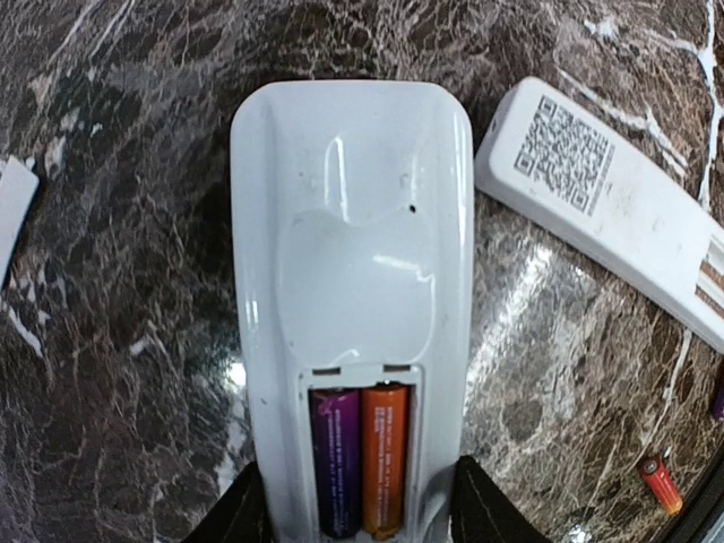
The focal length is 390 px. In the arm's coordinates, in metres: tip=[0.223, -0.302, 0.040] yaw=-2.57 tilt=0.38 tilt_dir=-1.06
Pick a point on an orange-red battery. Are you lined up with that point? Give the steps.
Orange-red battery: at (652, 468)
Going straight down, the gripper lands at: (361, 478)
Offset right in the image ≈ 0.124 m
Offset up in the image ≈ -0.033 m, ignoring height (the point only appears above the landing spot because of the viewpoint)
Image right, in the arm's axes = (cos(yaw), sin(yaw)) = (cos(-2.57), sin(-2.57)) = (-0.841, -0.541)
Image up, in the arm's axes = (-sin(yaw), cos(yaw)) = (0.541, -0.841)
Move = offset right × image right + offset up × image up = 0.124 × (-0.841, -0.541) + (-0.033) × (0.541, -0.841) = (-0.122, -0.039) m
New position = tip + move = (0.223, -0.302) + (-0.122, -0.039) = (0.101, -0.341) m
Length of the move = √((-0.122)² + (-0.039)²) = 0.128 m
Lined up (within 0.02 m)? 0.128 ≥ 0.02, so no
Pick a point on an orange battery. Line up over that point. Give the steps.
Orange battery: at (382, 402)
Going straight down, the gripper lands at: (361, 478)
Offset right in the image ≈ 0.004 m
Offset up in the image ≈ 0.028 m
Image right, in the arm's axes = (cos(yaw), sin(yaw)) = (cos(-2.57), sin(-2.57)) = (-0.841, -0.541)
Image up, in the arm's axes = (-sin(yaw), cos(yaw)) = (0.541, -0.841)
Move = offset right × image right + offset up × image up = 0.004 × (-0.841, -0.541) + 0.028 × (0.541, -0.841) = (0.012, -0.026) m
New position = tip + move = (0.223, -0.302) + (0.012, -0.026) = (0.235, -0.328) m
Length of the move = √(0.012² + (-0.026)²) = 0.029 m
Lined up to begin with (within 0.02 m)? 0.029 ≥ 0.02, so no
